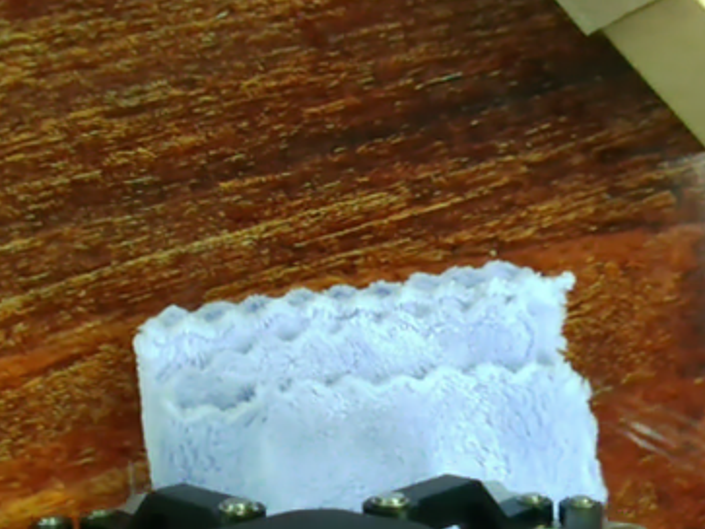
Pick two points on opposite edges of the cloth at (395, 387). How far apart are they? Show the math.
Real span ≈ 14.4 cm
Opposite edges: (142, 398), (583, 379)
Span in the image = √((583 − 142)² + (398 − 379)²) = 441 px
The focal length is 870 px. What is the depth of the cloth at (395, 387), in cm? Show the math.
Depth = focal length × real span ÷ span in the image = 870 × 14.4 ÷ 441 = 28.4 cm
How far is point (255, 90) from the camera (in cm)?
29.8
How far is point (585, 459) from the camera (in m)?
0.29
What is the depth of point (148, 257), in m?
0.30
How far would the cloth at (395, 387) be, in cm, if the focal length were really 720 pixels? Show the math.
Depth = focal length × real span ÷ span in the image = 720 × 14.4 ÷ 441 = 23.5 cm
